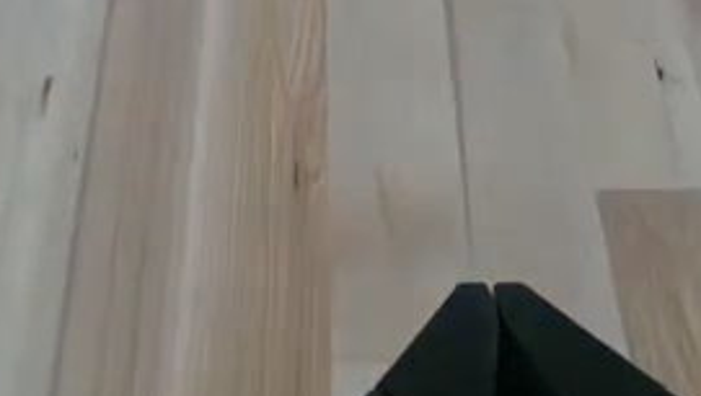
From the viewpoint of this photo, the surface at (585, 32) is 0.33 m away.
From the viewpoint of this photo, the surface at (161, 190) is 0.29 m away.
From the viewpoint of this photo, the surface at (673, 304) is 0.27 m away.
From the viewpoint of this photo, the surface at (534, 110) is 0.31 m away.
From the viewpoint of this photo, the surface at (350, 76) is 0.32 m away.
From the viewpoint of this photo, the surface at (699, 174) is 0.30 m away.
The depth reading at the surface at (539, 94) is 0.32 m.
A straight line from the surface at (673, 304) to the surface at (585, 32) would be 0.12 m long.
